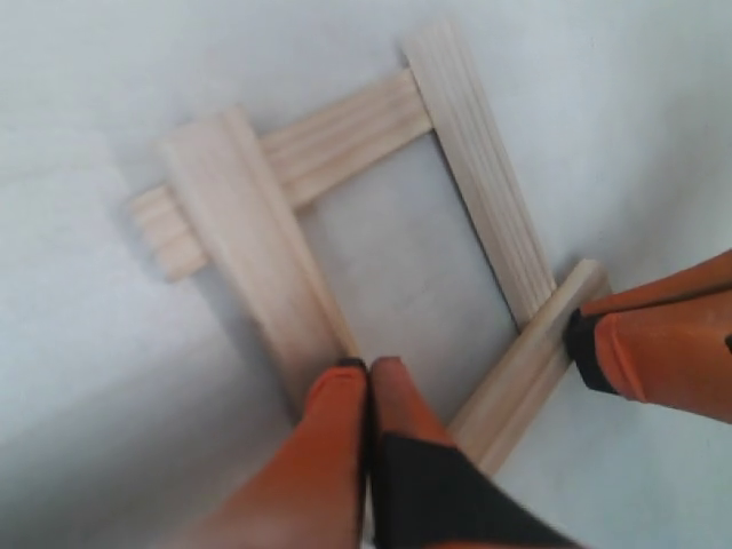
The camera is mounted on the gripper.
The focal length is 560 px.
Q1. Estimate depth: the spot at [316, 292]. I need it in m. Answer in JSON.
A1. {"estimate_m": 0.119}

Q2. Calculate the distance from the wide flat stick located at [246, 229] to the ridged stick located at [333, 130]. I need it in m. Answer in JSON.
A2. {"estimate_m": 0.035}

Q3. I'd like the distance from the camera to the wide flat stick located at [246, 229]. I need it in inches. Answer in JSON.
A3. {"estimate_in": 4.4}

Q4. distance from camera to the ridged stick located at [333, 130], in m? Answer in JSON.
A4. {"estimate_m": 0.130}

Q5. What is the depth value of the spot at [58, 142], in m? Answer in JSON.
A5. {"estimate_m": 0.104}

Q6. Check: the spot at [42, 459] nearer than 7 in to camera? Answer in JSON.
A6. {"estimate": true}

